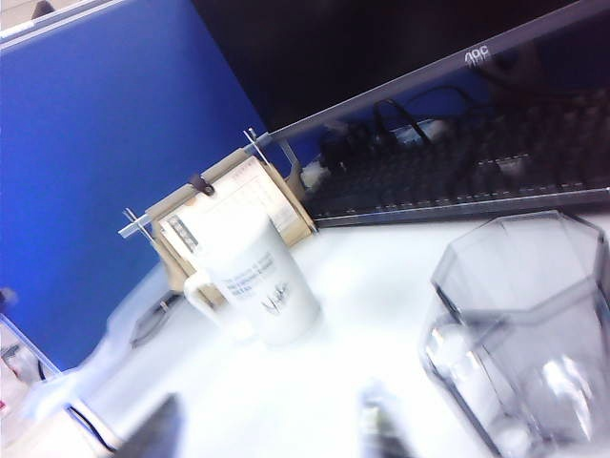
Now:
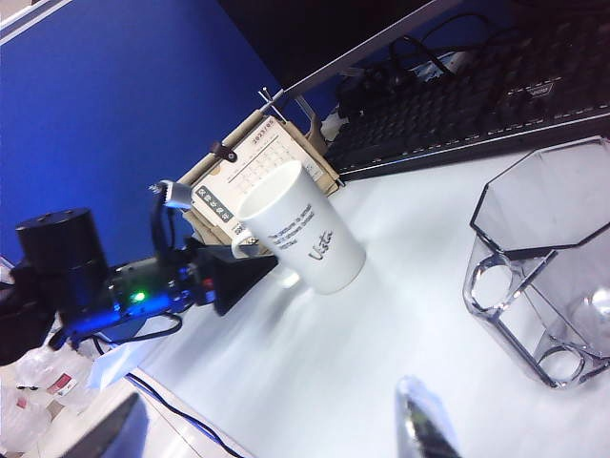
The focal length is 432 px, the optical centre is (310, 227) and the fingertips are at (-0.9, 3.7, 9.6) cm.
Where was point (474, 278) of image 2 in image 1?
[429, 334]
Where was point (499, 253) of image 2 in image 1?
[455, 312]
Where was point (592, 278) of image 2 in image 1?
[543, 348]
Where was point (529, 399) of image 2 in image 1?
out of view
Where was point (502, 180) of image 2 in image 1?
[464, 242]
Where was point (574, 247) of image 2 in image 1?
[527, 314]
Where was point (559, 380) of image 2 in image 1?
[510, 457]
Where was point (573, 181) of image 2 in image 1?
[531, 252]
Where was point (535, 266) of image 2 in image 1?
[488, 327]
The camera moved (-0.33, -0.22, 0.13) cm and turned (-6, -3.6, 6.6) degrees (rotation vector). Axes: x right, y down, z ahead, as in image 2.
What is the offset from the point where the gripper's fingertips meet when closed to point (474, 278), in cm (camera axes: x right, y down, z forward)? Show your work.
Same point in image 1: (429, 334)
Lens distortion: small
Corrected for the turn = (429, 334) rotated by (6, 3.6, -6.6) degrees = (465, 273)
Parallax in x = 465 − 474 = -9 px, too small to triangulate
Depth by eye ≈ 20.8 cm
Right of the camera = (x − centre x) × depth / focal length = (474 − 310) × 20.8 / 432 = 7.9 cm
Down from the camera = (y − centre y) × depth / focal length = (278 − 227) × 20.8 / 432 = 2.5 cm
From the fingertips = (right, down, depth) − fingertips = (7.9, 2.5, 20.8) − (-0.9, 3.7, 9.6) = (8.8, -1.2, 11.2) cm
Would closing now pinch that exact spot? no
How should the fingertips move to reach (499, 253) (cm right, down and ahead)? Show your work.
Same point in image 1: (455, 312)
Lens distortion: small
Corrected for the turn = (455, 312) rotated by (6, 3.6, -6.6) degrees = (490, 248)
Parallax in x = 490 − 499 = -9 px, too small to triangulate
Depth by eye ≈ 20.3 cm
Right of the camera = (x − centre x) × depth / focal length = (499 − 310) × 20.3 / 432 = 8.9 cm
Down from the camera = (y − centre y) × depth / focal length = (253 − 227) × 20.3 / 432 = 1.2 cm
From the fingertips = (right, down, depth) − fingertips = (8.9, 1.2, 20.3) − (-0.9, 3.7, 9.6) = (9.8, -2.5, 10.7) cm
Would closing now pinch that exact spot? no
